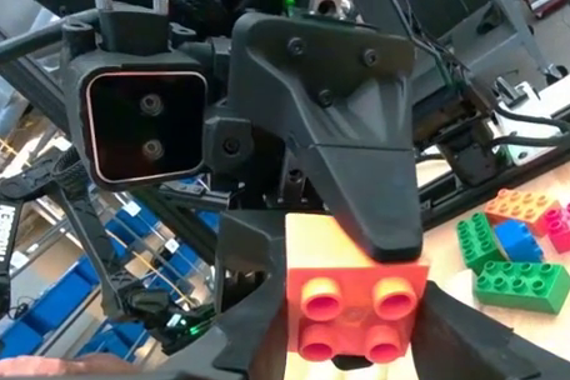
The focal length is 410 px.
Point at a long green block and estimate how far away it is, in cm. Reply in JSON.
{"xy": [513, 285], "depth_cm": 30.8}
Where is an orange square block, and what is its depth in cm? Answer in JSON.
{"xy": [355, 296], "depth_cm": 9.0}
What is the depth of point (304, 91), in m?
0.11
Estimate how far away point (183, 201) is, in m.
0.54
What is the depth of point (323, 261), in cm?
8.8
